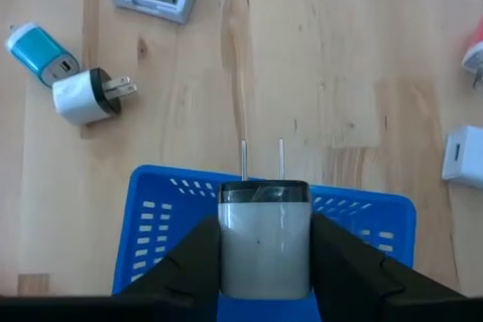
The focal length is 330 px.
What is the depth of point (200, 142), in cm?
22.8
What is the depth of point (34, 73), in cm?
22.2
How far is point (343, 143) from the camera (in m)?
0.225
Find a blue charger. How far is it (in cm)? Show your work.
Pixel: (33, 46)
Endpoints: (29, 69), (55, 41)
Size in pixels = √((55 − 29)² + (69 − 41)²) = 38 px
True size ≈ 2.6 cm
Depth = focal length × true size ÷ size in pixels = 330 × 2.6 ÷ 38 = 22.6 cm
